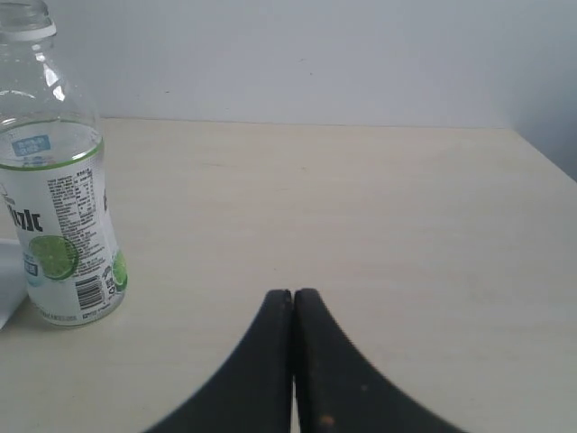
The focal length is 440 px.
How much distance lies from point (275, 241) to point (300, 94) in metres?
0.32

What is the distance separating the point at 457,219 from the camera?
19.09 inches

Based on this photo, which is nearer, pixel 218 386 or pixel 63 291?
pixel 218 386

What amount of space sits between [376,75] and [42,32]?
50.8 centimetres

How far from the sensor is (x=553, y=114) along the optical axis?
723mm

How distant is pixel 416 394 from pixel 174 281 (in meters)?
0.21

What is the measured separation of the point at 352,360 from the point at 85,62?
693 millimetres

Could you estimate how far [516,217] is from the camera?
493 mm

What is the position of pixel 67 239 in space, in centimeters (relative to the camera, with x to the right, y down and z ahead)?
(-14.9, 2.7, 30.3)

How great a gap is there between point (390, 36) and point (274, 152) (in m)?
0.24

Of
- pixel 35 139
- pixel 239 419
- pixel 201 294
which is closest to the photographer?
pixel 239 419

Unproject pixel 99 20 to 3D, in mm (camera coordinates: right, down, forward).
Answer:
(-261, -248, 623)

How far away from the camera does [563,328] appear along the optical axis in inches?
13.93

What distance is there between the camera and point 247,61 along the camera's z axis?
66.2 cm

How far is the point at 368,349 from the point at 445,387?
0.06m

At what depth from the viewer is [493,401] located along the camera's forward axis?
0.966 feet

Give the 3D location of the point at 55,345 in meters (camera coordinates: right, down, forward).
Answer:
(-0.165, 0.105, 0.320)

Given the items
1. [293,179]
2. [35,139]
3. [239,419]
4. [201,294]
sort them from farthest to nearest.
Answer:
[293,179] > [201,294] > [35,139] > [239,419]

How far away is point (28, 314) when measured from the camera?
0.35 meters

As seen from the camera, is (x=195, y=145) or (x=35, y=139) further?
(x=195, y=145)

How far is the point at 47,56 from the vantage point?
26.9 centimetres

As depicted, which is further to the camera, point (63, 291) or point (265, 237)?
point (265, 237)

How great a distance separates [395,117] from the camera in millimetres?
718
